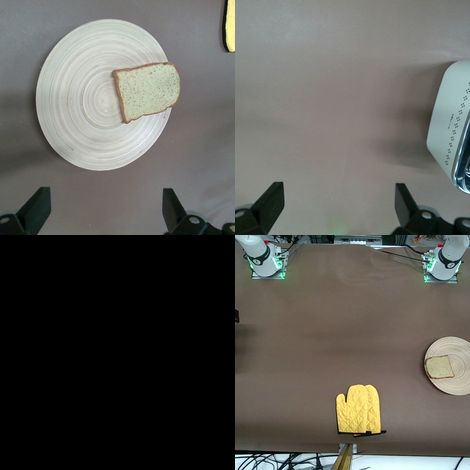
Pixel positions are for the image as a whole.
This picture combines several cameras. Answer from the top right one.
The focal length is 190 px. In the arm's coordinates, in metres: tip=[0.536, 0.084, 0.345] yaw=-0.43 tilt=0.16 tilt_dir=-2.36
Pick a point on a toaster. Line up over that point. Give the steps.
Toaster: at (455, 127)
Spot straight below the gripper: (355, 106)
Offset right in the picture ≈ 0.193 m
Offset up in the picture ≈ -0.011 m
Picture right, in the arm's axes = (cos(yaw), sin(yaw)) = (cos(-0.43), sin(-0.43)) = (0.909, -0.417)
Picture up, in the arm's axes = (-sin(yaw), cos(yaw)) = (0.417, 0.909)
Move = offset right · picture right + offset up · picture up = 0.193 · (0.909, -0.417) + (-0.011) · (0.417, 0.909) = (0.171, -0.090) m
Target = tip + move = (0.536, 0.084) + (0.171, -0.090) = (0.707, -0.006) m
Distance to move = √(0.171² + (-0.090)²) = 0.193 m
Lined up already (within 0.02 m)? 0.193 ≥ 0.02, so no
